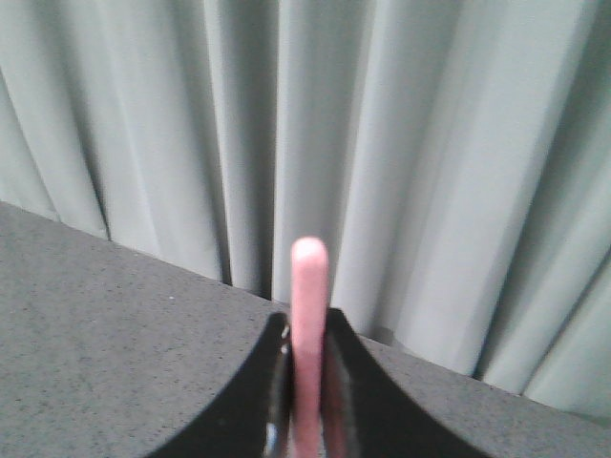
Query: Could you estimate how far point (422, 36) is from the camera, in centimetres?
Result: 41.6 centimetres.
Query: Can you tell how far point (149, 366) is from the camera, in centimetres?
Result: 54.0 centimetres.
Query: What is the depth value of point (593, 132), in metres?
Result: 0.397 metres.
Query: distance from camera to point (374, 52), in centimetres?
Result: 41.9 centimetres.
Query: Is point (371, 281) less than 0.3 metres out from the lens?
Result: No.
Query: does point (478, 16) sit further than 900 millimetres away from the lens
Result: No.
